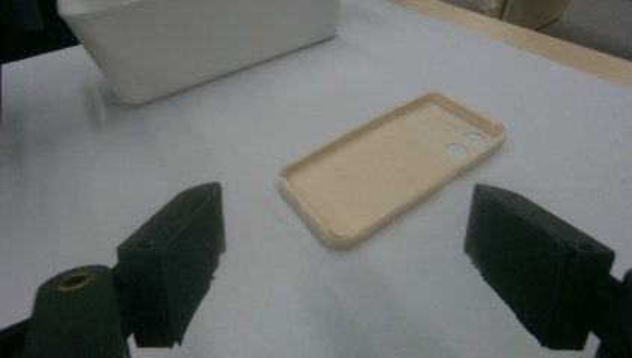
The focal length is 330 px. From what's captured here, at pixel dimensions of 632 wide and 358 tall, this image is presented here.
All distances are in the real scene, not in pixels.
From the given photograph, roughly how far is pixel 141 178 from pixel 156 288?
0.739ft

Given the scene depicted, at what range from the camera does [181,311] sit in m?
0.07

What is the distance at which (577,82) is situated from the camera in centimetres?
29.8

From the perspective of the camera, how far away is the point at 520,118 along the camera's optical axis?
270mm

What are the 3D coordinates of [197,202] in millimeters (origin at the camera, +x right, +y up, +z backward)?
(-31, -6, -84)

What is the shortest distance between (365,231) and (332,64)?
219 millimetres

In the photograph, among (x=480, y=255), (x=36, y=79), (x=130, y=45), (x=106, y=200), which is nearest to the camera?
(x=480, y=255)

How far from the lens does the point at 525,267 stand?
74 millimetres

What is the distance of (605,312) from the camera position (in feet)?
0.20

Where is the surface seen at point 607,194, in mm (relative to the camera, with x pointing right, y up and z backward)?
(192, -10, -212)

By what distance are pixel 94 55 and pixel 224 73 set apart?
0.387ft

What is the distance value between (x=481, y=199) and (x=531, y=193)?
0.537ft

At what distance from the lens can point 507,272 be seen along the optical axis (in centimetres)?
8.0

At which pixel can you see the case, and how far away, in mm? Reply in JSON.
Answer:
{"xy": [392, 163], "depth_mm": 246}

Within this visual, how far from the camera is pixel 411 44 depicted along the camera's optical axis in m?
0.37

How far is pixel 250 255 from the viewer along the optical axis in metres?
0.20

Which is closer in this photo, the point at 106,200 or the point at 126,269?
the point at 126,269

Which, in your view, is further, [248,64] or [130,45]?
[248,64]
